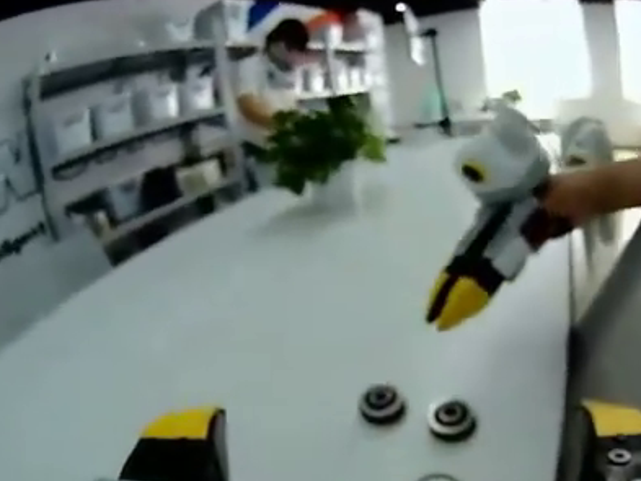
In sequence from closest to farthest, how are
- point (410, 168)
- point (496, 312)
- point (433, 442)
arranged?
point (433, 442)
point (496, 312)
point (410, 168)

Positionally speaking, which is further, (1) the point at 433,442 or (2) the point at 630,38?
(2) the point at 630,38

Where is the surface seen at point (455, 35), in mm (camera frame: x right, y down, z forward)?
(1940, -3256, 4433)

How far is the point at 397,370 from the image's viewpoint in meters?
0.351

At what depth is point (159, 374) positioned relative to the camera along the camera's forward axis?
44.6 cm

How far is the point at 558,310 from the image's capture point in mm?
352

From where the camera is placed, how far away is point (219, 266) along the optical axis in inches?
30.50

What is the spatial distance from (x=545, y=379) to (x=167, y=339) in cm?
54.5

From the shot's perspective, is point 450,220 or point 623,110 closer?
point 450,220

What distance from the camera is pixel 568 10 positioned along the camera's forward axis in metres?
3.188

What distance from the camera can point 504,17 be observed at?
151.33 inches

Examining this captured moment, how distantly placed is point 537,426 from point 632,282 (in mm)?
170

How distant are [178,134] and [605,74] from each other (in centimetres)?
532.7

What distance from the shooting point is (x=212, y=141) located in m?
3.004

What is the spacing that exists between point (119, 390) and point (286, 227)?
595 millimetres

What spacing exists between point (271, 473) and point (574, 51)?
5.530 metres

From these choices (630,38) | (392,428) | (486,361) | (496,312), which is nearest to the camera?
(392,428)

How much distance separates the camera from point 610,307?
0.259 meters

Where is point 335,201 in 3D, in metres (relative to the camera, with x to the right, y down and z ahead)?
(0.040, -0.110, 0.977)

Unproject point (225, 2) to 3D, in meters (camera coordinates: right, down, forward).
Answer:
(-0.905, -1.963, 2.349)

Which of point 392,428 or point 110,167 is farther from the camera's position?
point 110,167

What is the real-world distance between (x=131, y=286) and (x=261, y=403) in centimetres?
62.7

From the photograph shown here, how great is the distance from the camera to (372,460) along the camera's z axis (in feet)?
0.837
